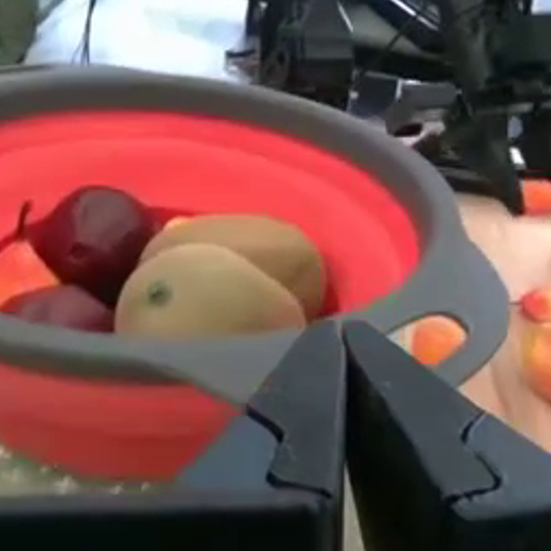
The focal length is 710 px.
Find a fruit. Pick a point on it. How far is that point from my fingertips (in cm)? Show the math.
Where the fingertips would meet: pixel (334, 346), depth ≈ 11.0 cm
Fruit: pixel (199, 292), depth ≈ 19.7 cm
Forward = object depth - fingertip depth = 19.7 - 11.0 = 8.7 cm
Right of the fingertips ≈ -3.0 cm
Down from the fingertips ≈ 0.0 cm
Distance = √(forward² + right² + down²) = √(8.7² + (-3.0)² + 0.0²) = 9.2 cm
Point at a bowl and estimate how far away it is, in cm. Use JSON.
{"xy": [105, 403], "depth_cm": 17.7}
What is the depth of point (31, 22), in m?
0.716
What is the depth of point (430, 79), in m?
1.159
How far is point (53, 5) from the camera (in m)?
0.725
